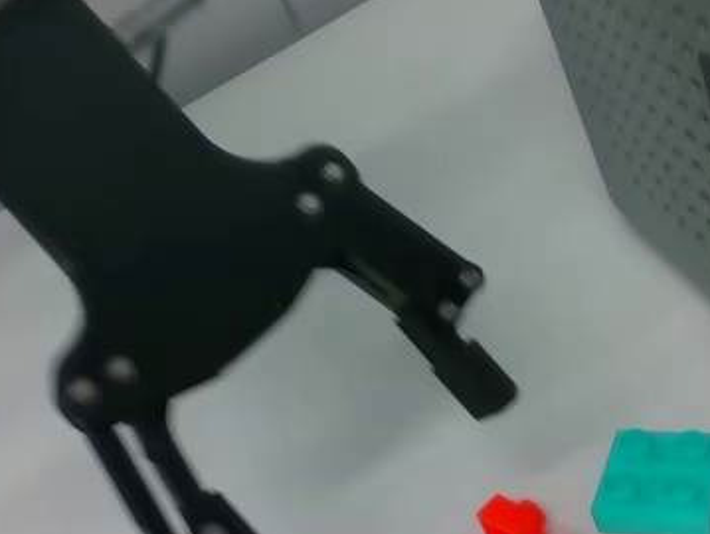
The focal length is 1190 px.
Input: the camera and the point at (527, 426) less than 6 inches apart?
Output: no
Input: Not the pixel distance, the real one: how far is the point at (396, 471) from the point at (402, 194)?
Output: about 6.4 inches
Input: Distance from camera to the point at (396, 471): does it exceed 30 inches?
Output: no
Input: what depth is the point at (685, 505) at
Output: about 12.8 inches
Input: Can you tell if the point at (693, 485) is closer to the camera than the point at (273, 351)?
Output: yes
Input: If you measured straight from the point at (527, 426) to the point at (639, 20) with a ruler, what would you get?
Output: about 5.2 inches
Input: What's the range from the camera to the point at (639, 20)?
Output: about 12.6 inches
